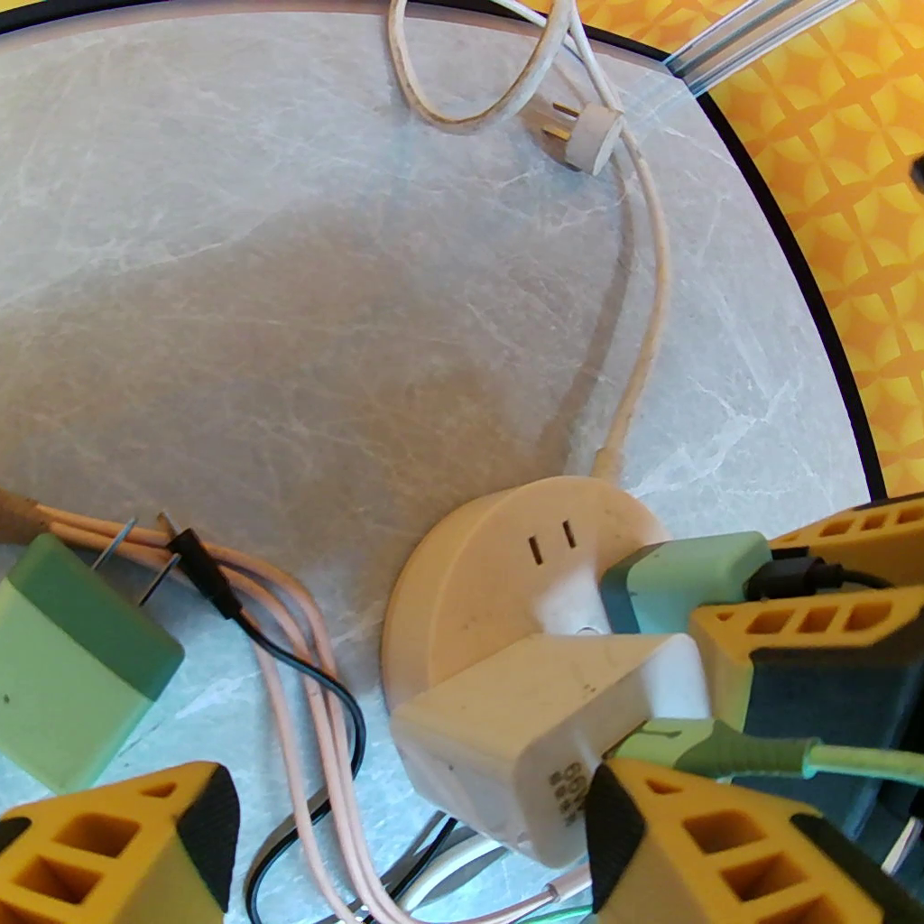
Query: Swiping on a touchscreen showing this image from the white charger block at 531,714 straight over to the loose green charger at 53,668, would the swipe go left or right?
Result: left
Query: Relative to the loose green charger at 53,668, which way, right or left in the camera view, is the gripper's sideways misalignment?
Result: right
